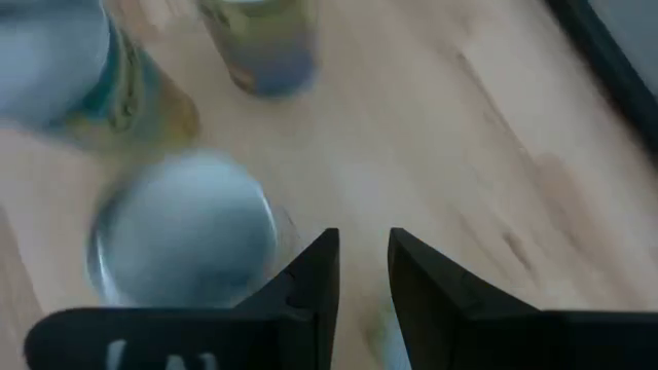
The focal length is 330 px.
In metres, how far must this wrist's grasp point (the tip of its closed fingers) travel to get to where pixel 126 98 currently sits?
0.127

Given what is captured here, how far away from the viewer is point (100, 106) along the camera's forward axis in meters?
0.142

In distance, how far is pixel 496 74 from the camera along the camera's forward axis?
296 mm

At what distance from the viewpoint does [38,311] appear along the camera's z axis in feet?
0.808

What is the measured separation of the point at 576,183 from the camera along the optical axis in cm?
28.1

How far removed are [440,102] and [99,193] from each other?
29.0 centimetres

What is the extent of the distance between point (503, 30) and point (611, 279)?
231mm

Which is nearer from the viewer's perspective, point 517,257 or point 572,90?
point 517,257

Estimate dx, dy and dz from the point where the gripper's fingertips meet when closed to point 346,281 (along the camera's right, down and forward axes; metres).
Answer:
(0.000, 0.049, 0.131)

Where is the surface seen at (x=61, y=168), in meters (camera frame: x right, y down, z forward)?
(-0.218, -0.015, 0.266)

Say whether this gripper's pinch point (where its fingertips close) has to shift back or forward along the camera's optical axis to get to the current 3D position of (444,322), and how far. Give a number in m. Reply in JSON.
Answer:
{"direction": "back", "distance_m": 0.045}

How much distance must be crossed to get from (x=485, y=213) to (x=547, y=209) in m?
0.053

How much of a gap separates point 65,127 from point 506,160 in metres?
0.297

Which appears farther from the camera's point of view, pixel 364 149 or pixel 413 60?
pixel 413 60

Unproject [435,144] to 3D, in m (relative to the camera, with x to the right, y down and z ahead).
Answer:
(0.086, -0.035, 0.281)

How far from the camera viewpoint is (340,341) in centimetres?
23.1

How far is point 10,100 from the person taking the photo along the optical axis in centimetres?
13.0

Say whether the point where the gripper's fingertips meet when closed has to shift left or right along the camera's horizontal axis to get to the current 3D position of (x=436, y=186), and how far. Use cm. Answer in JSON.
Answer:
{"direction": "right", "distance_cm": 7.4}

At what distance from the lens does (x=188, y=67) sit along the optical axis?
248 millimetres

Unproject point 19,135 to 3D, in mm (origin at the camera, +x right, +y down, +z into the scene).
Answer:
(-255, -42, 269)

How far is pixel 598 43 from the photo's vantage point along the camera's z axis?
0.971ft

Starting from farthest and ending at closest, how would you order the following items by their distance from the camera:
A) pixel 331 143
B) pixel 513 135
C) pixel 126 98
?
pixel 513 135 → pixel 331 143 → pixel 126 98

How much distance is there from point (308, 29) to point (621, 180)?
0.950ft

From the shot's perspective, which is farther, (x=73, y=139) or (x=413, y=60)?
(x=413, y=60)

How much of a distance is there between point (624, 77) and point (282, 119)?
11.78 inches

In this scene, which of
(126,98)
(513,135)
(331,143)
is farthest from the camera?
(513,135)

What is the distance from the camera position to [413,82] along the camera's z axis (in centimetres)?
29.1
